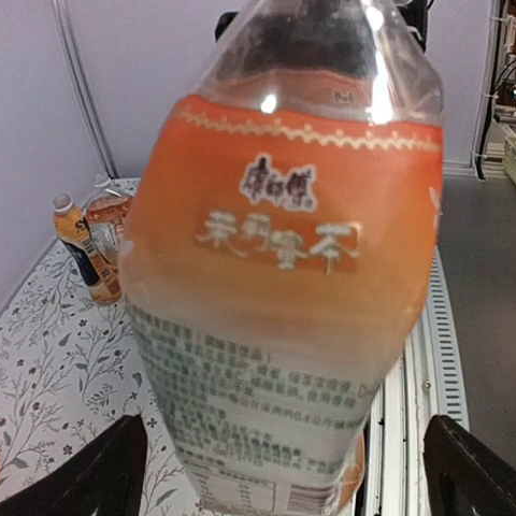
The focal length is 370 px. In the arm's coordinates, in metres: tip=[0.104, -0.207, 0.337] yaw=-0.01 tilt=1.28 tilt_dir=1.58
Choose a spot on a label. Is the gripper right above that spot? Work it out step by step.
Label: pixel (287, 270)
Where the gripper would land: (284, 438)
Gap right in the picture: about 0.004 m
Gap up in the picture: about 0.000 m
Picture right, in the arm's axes = (cos(yaw), sin(yaw)) = (cos(-0.01), sin(-0.01)) = (1.000, -0.010)
Picture up, in the arm's axes = (-sin(yaw), cos(yaw)) = (0.010, 1.000)
Move = gap right * picture right + gap up * picture up = 0.004 * (1.000, -0.010) + 0.000 * (0.010, 1.000) = (0.004, 0.000) m
Goal = tip + move = (0.104, -0.207) + (0.004, 0.000) = (0.108, -0.207) m
Length of the move = sqrt(0.004^2 + 0.000^2) = 0.004 m
Lined up (within 0.02 m)? 0.004 < 0.02, so yes
